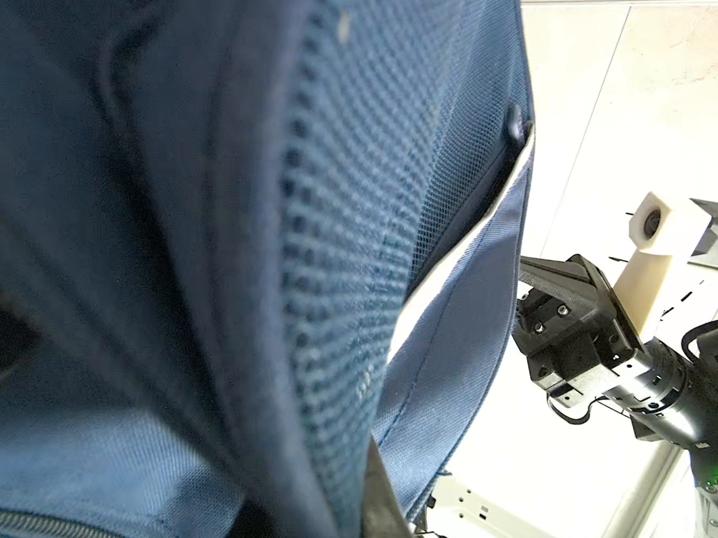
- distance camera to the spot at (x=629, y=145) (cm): 65.4
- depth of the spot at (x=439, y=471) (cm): 15.9
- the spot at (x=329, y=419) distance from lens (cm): 6.3
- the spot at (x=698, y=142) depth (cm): 61.6
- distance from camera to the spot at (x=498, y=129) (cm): 13.1
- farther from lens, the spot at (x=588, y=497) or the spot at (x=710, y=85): spot at (x=588, y=497)
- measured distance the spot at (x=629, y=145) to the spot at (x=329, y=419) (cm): 79.4
